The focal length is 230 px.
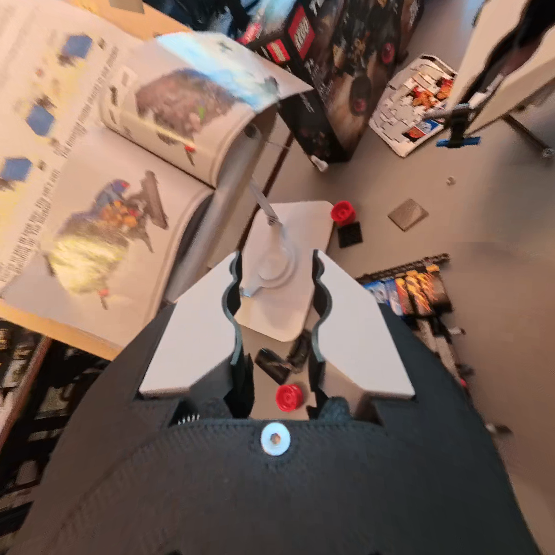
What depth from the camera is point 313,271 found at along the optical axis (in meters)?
0.128

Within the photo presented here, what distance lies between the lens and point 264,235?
42.2 centimetres

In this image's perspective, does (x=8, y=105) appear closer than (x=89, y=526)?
No

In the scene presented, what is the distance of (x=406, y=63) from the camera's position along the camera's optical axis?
35.6 cm

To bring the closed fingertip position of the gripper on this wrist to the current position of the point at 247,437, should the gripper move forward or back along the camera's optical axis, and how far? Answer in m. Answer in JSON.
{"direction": "back", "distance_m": 0.102}

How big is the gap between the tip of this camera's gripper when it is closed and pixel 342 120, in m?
0.278

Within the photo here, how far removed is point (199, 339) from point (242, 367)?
0.017 m

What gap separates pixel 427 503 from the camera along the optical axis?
41 mm

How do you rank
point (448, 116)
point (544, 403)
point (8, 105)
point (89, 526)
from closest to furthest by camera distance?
point (89, 526) → point (448, 116) → point (544, 403) → point (8, 105)

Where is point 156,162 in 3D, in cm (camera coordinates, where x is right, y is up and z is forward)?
(-11.0, 10.4, 21.1)

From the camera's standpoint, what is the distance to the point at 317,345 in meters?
0.074

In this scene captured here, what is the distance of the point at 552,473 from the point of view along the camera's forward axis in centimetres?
17.4

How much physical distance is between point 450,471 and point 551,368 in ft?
0.775

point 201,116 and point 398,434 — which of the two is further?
point 201,116

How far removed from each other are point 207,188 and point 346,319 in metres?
0.189

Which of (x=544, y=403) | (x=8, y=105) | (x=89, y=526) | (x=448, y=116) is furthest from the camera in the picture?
(x=8, y=105)

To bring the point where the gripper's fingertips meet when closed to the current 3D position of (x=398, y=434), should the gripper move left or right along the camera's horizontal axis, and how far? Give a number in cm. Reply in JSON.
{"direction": "right", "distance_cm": 2.8}

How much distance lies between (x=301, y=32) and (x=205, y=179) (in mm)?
182

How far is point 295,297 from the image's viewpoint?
34.8 centimetres

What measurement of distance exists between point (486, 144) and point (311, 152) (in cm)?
21.9

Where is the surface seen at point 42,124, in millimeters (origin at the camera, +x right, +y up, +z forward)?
(-225, 147, 223)

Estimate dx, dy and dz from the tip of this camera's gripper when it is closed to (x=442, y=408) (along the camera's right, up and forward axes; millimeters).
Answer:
(41, -48, -94)

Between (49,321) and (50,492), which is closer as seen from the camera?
(50,492)

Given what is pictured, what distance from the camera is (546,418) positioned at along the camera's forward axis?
183 millimetres

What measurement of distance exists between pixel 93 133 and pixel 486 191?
0.395m

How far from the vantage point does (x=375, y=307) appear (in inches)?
3.54

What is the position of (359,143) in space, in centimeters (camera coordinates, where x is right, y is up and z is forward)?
(12.9, 21.0, 36.5)
